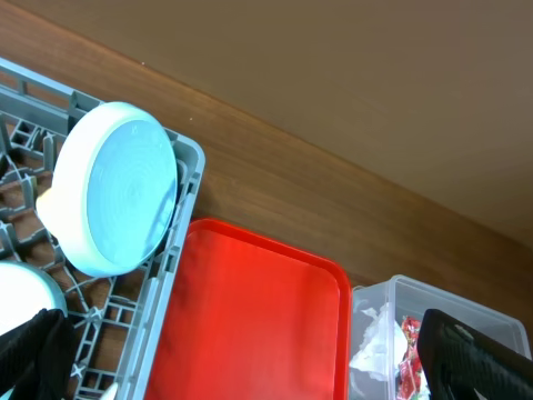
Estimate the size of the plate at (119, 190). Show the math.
Actual size ≈ 16.6 cm
Edge pixels: (76, 268), (149, 114)
Size in the image = sqrt((149 - 76)^2 + (268 - 114)^2) = 170 px
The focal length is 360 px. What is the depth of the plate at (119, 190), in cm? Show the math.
Distance = focal length * actual size / size in the image = 360 * 16.6 / 170 = 35.2 cm
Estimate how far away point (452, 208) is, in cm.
79.0
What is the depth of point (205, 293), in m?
0.485
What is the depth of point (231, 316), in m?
0.491
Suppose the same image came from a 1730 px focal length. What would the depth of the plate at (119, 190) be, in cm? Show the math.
Distance = focal length * actual size / size in the image = 1730 * 16.6 / 170 = 168.9 cm
